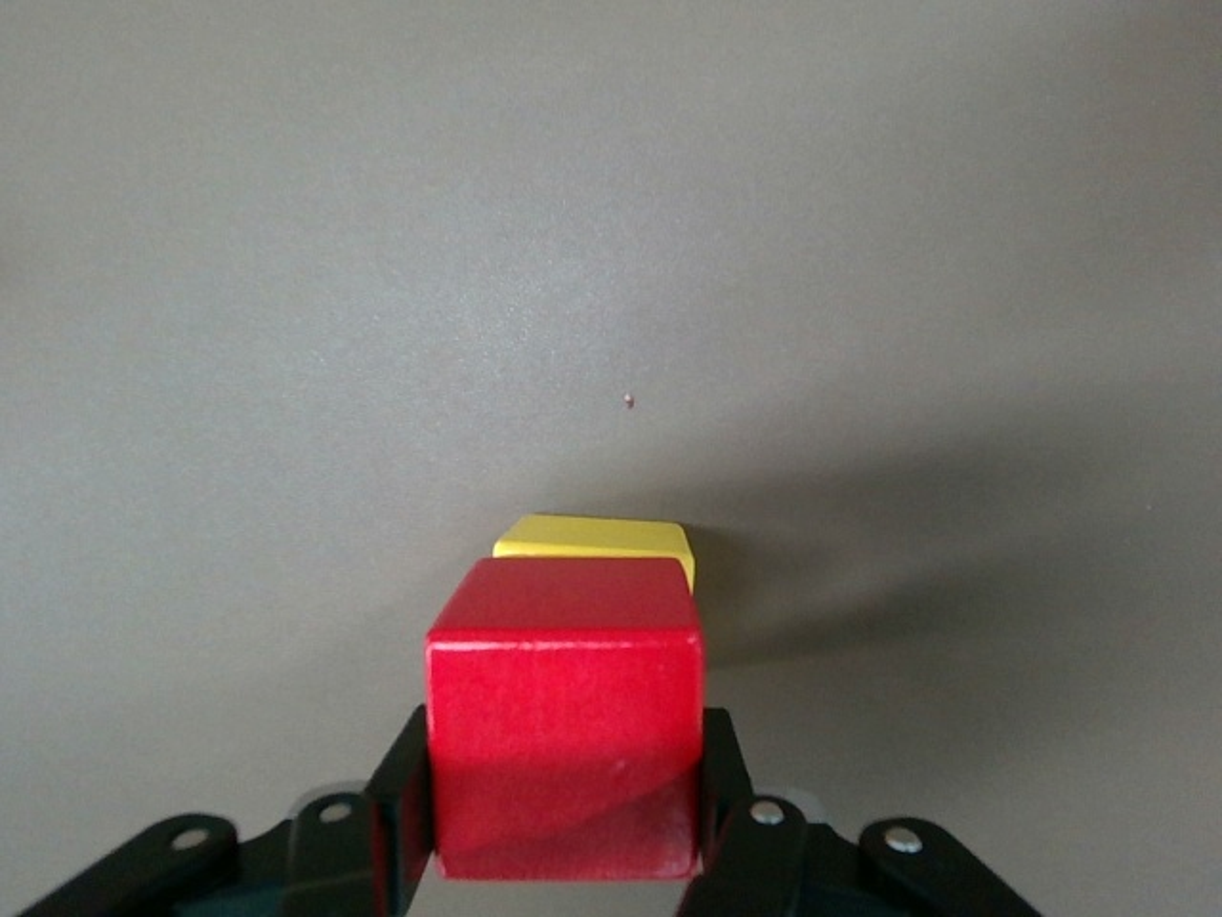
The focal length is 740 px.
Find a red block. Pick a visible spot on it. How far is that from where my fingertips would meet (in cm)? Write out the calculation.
Where the fingertips would meet: at (570, 746), depth ≈ 16.4 cm
Red block: at (566, 660), depth ≈ 12.7 cm
Ahead = object depth - fingertip depth = 12.7 - 16.4 = -3.7 cm
Right of the fingertips ≈ 0.2 cm
Down from the fingertips ≈ -2.9 cm
Straight-line distance = sqrt(ahead^2 + right^2 + down^2) = sqrt((-3.7)^2 + 0.2^2 + (-2.9)^2) = 4.7 cm
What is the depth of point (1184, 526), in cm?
21.3
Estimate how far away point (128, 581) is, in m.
0.222
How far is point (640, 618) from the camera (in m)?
0.133
